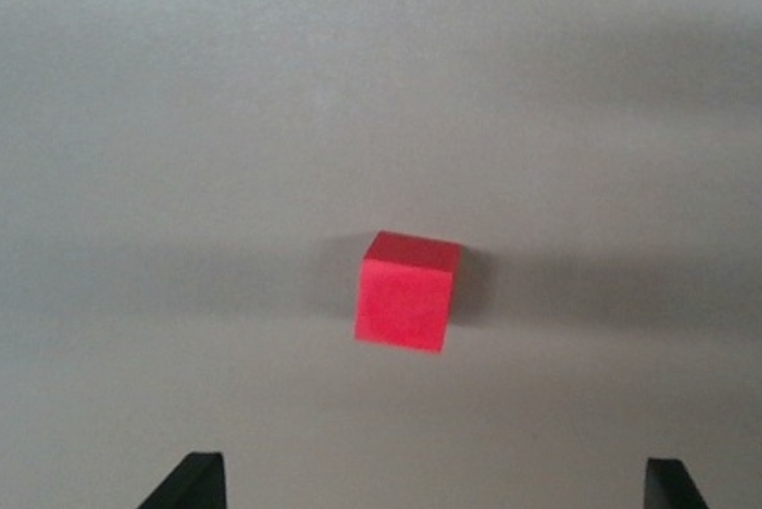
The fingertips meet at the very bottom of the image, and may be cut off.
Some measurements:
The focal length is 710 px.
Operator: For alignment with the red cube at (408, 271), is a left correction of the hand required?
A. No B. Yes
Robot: B
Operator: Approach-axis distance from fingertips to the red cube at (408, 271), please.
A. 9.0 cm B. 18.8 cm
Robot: A
